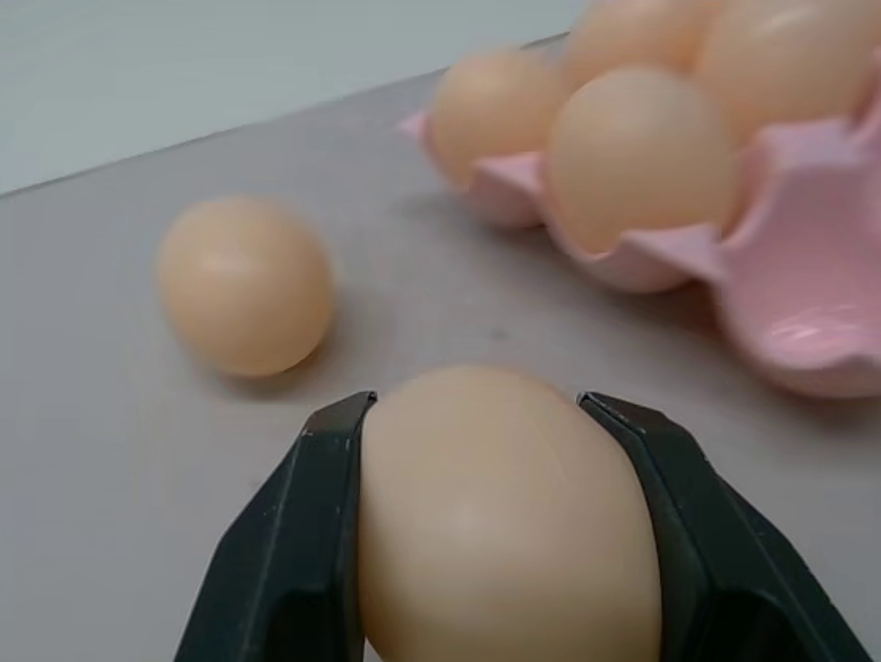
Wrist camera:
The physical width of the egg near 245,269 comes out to 3.6 cm.
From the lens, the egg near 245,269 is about 12.4 cm away.
